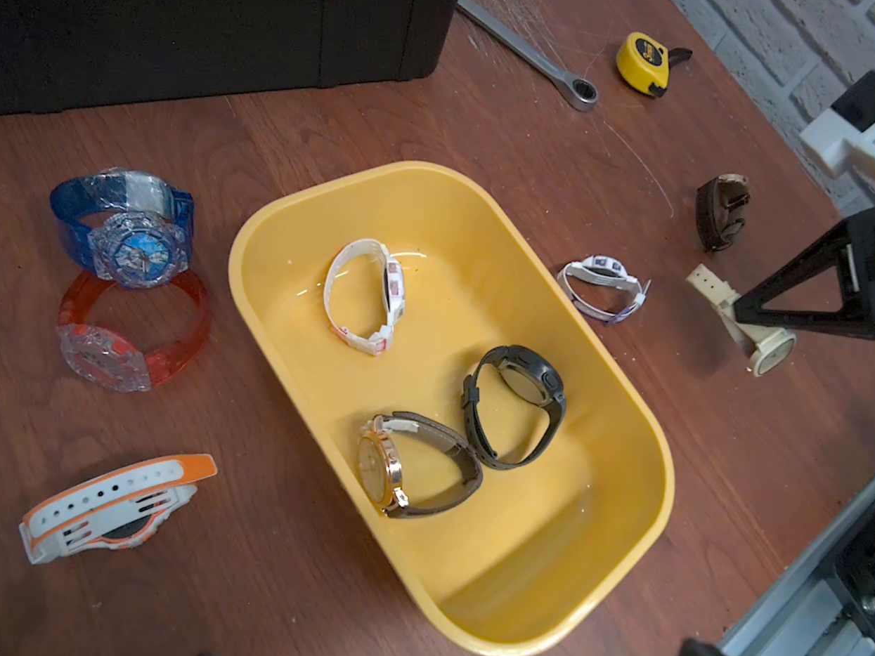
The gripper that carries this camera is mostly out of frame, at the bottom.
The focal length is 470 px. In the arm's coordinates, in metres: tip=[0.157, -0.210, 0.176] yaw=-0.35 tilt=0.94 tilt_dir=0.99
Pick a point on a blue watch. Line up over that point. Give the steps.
Blue watch: at (138, 249)
Spot straight below the gripper: (363, 635)
Gap right in the image ≈ -0.130 m
Gap up in the image ≈ 0.164 m
Image right, in the arm's axes = (cos(yaw), sin(yaw)) = (cos(-0.35), sin(-0.35)) = (0.939, -0.343)
Image up, in the arm's axes = (-sin(yaw), cos(yaw)) = (0.343, 0.939)
Move = gap right × image right + gap up × image up = -0.130 × (0.939, -0.343) + 0.164 × (0.343, 0.939) = (-0.066, 0.199) m
Target = tip + move = (0.157, -0.210) + (-0.066, 0.199) = (0.091, -0.011) m
Distance to move = √((-0.066)² + 0.199²) = 0.210 m
Lined up already (within 0.02 m)? 0.210 ≥ 0.02, so no
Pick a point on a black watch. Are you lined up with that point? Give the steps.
Black watch: at (532, 378)
Spot straight below the gripper: (363, 635)
Gap right in the image ≈ 0.086 m
Gap up in the image ≈ 0.130 m
Image right, in the arm's axes = (cos(yaw), sin(yaw)) = (cos(-0.35), sin(-0.35)) = (0.939, -0.343)
Image up, in the arm's axes = (-sin(yaw), cos(yaw)) = (0.343, 0.939)
Move = gap right × image right + gap up × image up = 0.086 × (0.939, -0.343) + 0.130 × (0.343, 0.939) = (0.125, 0.093) m
Target = tip + move = (0.157, -0.210) + (0.125, 0.093) = (0.282, -0.117) m
Distance to move = √(0.125² + 0.093²) = 0.156 m
Lined up (within 0.02 m)? 0.156 ≥ 0.02, so no
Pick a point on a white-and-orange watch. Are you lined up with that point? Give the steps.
White-and-orange watch: at (110, 513)
Spot straight below the gripper: (363, 635)
Gap right in the image ≈ -0.115 m
Gap up in the image ≈ 0.045 m
Image right, in the arm's axes = (cos(yaw), sin(yaw)) = (cos(-0.35), sin(-0.35)) = (0.939, -0.343)
Image up, in the arm's axes = (-sin(yaw), cos(yaw)) = (0.343, 0.939)
Move = gap right × image right + gap up × image up = -0.115 × (0.939, -0.343) + 0.045 × (0.343, 0.939) = (-0.093, 0.082) m
Target = tip + move = (0.157, -0.210) + (-0.093, 0.082) = (0.064, -0.128) m
Distance to move = √((-0.093)² + 0.082²) = 0.124 m
Lined up (within 0.02 m)? 0.124 ≥ 0.02, so no
